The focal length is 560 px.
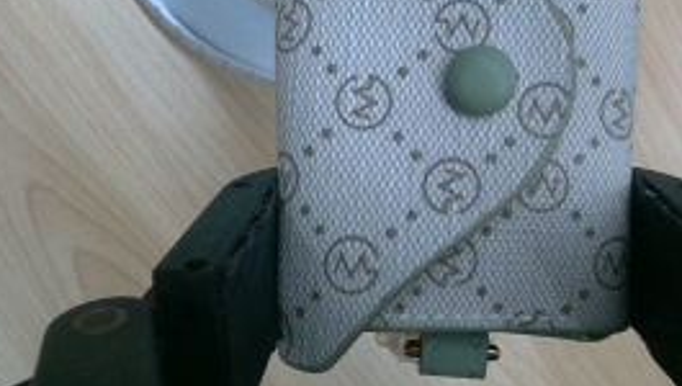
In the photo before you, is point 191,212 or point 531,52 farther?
point 191,212

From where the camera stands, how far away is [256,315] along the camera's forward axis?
8.1 cm

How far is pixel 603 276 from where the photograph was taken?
0.083m

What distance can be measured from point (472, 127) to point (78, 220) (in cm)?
17.6

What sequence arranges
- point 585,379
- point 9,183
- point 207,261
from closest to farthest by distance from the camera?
point 207,261, point 9,183, point 585,379

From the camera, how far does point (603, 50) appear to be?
79 millimetres

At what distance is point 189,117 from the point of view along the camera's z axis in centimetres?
22.2

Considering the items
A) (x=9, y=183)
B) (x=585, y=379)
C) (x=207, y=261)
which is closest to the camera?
(x=207, y=261)

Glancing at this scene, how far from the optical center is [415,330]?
0.086 meters

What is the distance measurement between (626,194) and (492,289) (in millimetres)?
26

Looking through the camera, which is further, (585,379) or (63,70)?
(585,379)

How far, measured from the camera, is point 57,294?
214mm

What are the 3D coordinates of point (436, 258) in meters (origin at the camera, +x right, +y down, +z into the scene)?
(0.015, 0.010, 0.084)

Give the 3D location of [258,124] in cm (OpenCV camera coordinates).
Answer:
(-3.2, -2.7, 22.8)

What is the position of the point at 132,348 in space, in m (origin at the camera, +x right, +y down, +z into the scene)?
(-0.022, 0.017, 0.064)

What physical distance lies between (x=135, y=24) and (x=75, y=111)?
0.127ft

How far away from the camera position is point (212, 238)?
76 millimetres

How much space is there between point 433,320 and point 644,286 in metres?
0.033

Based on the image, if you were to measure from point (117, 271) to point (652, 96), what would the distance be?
10.25 inches

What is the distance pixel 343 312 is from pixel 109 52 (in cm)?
16.9

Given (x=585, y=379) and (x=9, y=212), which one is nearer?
(x=9, y=212)

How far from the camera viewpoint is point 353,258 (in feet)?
0.281

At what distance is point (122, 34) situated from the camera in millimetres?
216
